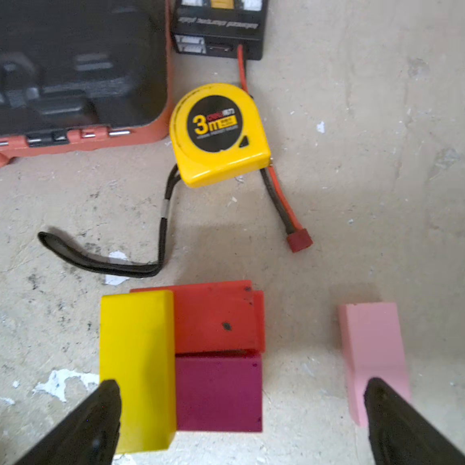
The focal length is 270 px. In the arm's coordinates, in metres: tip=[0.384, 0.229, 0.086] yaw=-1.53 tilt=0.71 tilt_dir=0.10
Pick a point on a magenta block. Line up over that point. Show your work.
Magenta block: at (218, 391)
Where the gripper would land: (241, 377)
Error right in the image ≈ -0.010 m
Error up in the image ≈ -0.006 m
Image right, in the arm's axes = (cos(yaw), sin(yaw)) = (cos(-1.53), sin(-1.53)) = (0.041, -0.999)
Image up, in the arm's axes = (-sin(yaw), cos(yaw)) = (0.999, 0.041)
Move = error right × image right + error up × image up = -0.010 × (0.041, -0.999) + (-0.006) × (0.999, 0.041) = (-0.006, 0.010) m
Goal = tip + move = (0.384, 0.229) + (-0.006, 0.010) = (0.378, 0.239) m
Distance to move = √((-0.006)² + 0.010²) = 0.012 m
Already lined up (within 0.02 m)? 0.012 < 0.02, so yes
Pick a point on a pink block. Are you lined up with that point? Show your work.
Pink block: at (371, 348)
Where the gripper would land: (241, 377)
Error right in the image ≈ 0.071 m
Error up in the image ≈ 0.008 m
Image right, in the arm's axes = (cos(yaw), sin(yaw)) = (cos(-1.53), sin(-1.53)) = (0.041, -0.999)
Image up, in the arm's axes = (-sin(yaw), cos(yaw)) = (0.999, 0.041)
Move = error right × image right + error up × image up = 0.071 × (0.041, -0.999) + 0.008 × (0.999, 0.041) = (0.011, -0.071) m
Goal = tip + move = (0.384, 0.229) + (0.011, -0.071) = (0.395, 0.158) m
Distance to move = √(0.011² + (-0.071)²) = 0.072 m
Lined up (within 0.02 m)? 0.072 ≥ 0.02, so no
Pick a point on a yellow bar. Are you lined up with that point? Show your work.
Yellow bar: at (137, 369)
Where the gripper would land: (241, 377)
Error right in the image ≈ -0.043 m
Error up in the image ≈ 0.006 m
Image right, in the arm's axes = (cos(yaw), sin(yaw)) = (cos(-1.53), sin(-1.53)) = (0.041, -0.999)
Image up, in the arm's axes = (-sin(yaw), cos(yaw)) = (0.999, 0.041)
Move = error right × image right + error up × image up = -0.043 × (0.041, -0.999) + 0.006 × (0.999, 0.041) = (0.004, 0.043) m
Goal = tip + move = (0.384, 0.229) + (0.004, 0.043) = (0.388, 0.272) m
Distance to move = √(0.004² + 0.043²) = 0.043 m
Lined up (within 0.02 m)? 0.043 ≥ 0.02, so no
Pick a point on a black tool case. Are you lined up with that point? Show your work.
Black tool case: at (0, 76)
Where the gripper would land: (241, 377)
Error right in the image ≈ -0.122 m
Error up in the image ≈ 0.138 m
Image right, in the arm's axes = (cos(yaw), sin(yaw)) = (cos(-1.53), sin(-1.53)) = (0.041, -0.999)
Image up, in the arm's axes = (-sin(yaw), cos(yaw)) = (0.999, 0.041)
Move = error right × image right + error up × image up = -0.122 × (0.041, -0.999) + 0.138 × (0.999, 0.041) = (0.133, 0.128) m
Goal = tip + move = (0.384, 0.229) + (0.133, 0.128) = (0.517, 0.357) m
Distance to move = √(0.133² + 0.128²) = 0.185 m
Lined up (within 0.02 m)? 0.185 ≥ 0.02, so no
